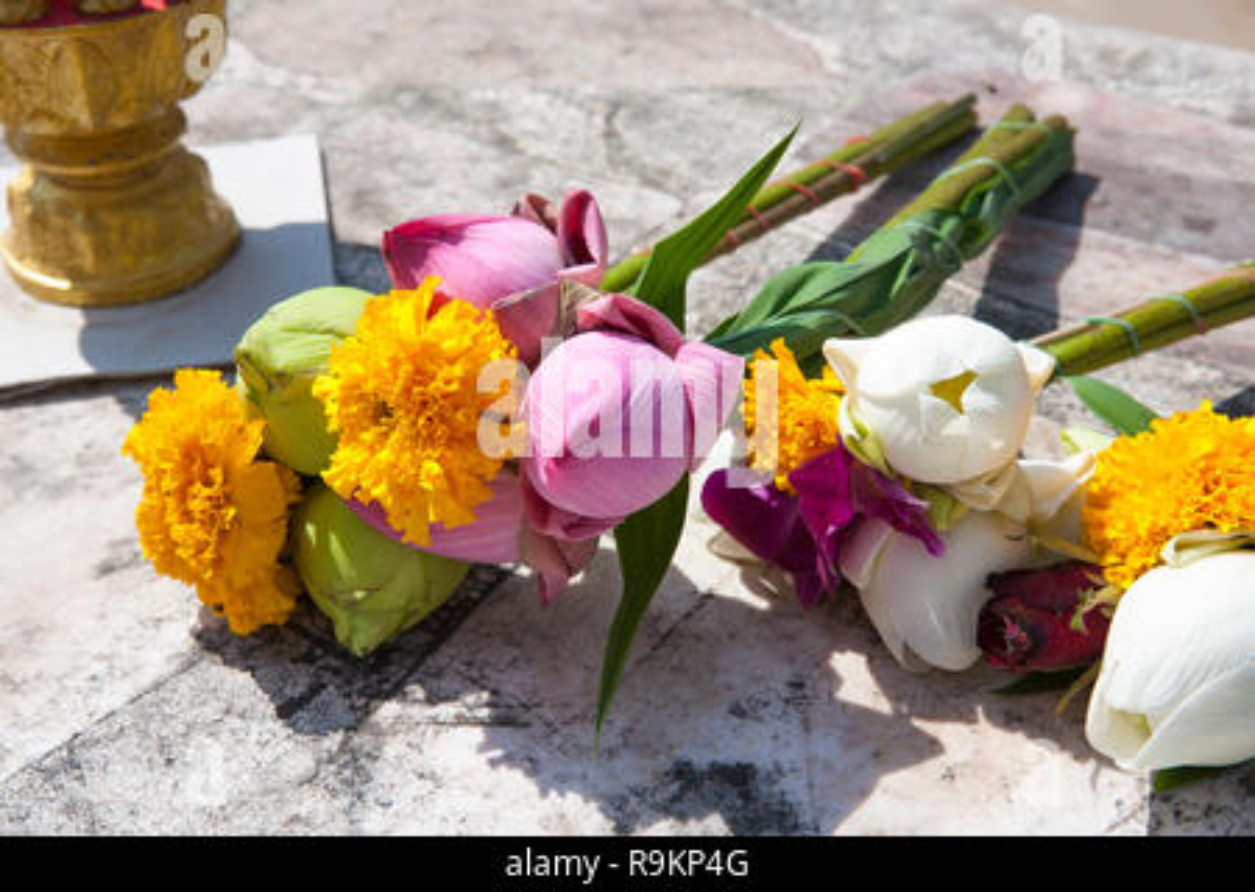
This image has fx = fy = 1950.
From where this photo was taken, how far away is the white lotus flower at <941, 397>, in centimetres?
Maybe 47.6 cm.
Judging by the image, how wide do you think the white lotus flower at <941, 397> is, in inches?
Somewhere near 1.8 in.
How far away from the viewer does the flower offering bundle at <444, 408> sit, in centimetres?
That's 46.6 cm.
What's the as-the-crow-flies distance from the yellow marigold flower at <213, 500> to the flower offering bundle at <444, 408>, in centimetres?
Roughly 7.5 cm in a straight line.
